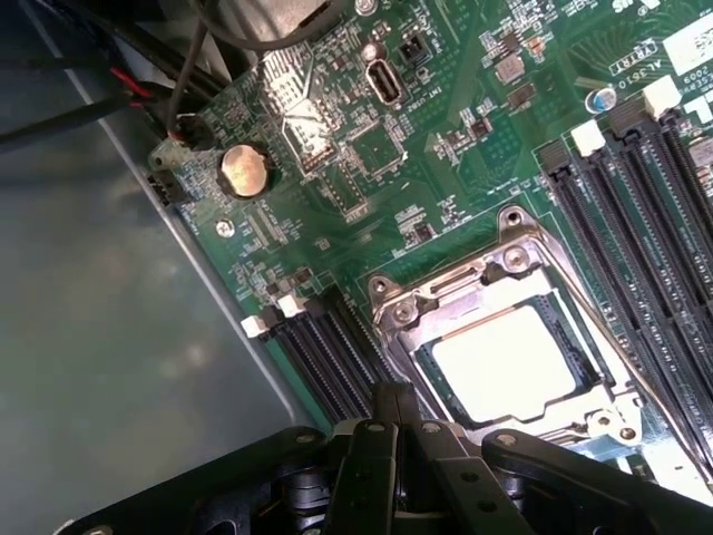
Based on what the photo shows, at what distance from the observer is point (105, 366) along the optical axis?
0.440 ft

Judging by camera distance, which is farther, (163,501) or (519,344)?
(519,344)

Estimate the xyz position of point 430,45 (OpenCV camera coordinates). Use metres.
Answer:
(0.025, -0.075, 0.143)

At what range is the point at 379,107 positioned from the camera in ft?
0.505

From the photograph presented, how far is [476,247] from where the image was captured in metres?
0.160

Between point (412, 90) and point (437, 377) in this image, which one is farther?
point (437, 377)

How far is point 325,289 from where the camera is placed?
179mm

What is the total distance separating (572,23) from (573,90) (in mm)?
19

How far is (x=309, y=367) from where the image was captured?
0.190 meters

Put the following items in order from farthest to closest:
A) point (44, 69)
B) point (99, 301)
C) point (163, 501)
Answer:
point (44, 69), point (99, 301), point (163, 501)

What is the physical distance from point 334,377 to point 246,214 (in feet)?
0.256

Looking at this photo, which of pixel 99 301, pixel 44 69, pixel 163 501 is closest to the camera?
pixel 163 501

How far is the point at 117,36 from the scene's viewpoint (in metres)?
0.173

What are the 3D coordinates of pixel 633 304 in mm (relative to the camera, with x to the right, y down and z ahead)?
(94, 11, 147)

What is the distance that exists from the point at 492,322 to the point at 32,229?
0.154 meters

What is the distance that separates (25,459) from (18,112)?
0.114 metres

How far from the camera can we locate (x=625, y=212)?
13.9 centimetres

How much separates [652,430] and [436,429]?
106mm

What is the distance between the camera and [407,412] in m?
0.124

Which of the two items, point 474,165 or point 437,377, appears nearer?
point 474,165

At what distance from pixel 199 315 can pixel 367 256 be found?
2.82 inches

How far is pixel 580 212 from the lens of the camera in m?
0.144

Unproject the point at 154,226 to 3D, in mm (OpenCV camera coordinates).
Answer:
(-82, -19, 178)
